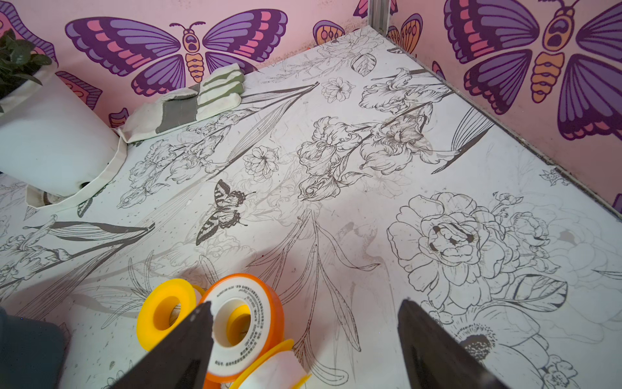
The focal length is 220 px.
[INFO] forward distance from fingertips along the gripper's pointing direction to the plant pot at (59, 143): 24 cm
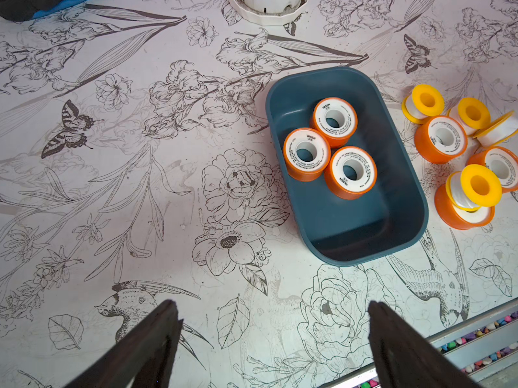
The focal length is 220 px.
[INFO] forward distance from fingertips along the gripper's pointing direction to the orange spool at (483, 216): 20 cm
